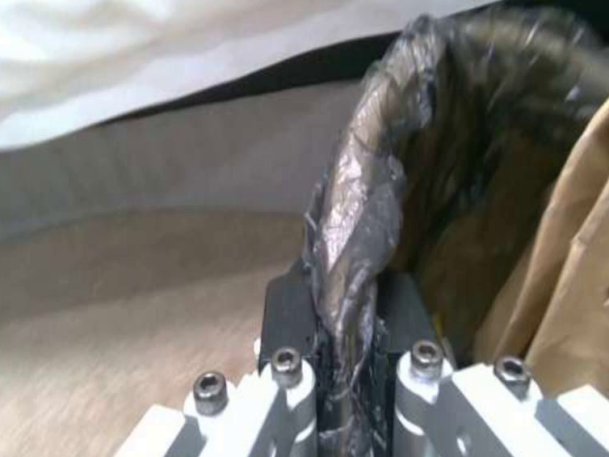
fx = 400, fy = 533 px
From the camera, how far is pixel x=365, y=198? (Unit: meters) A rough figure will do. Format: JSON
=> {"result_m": 0.12}
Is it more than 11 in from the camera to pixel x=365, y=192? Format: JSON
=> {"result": false}
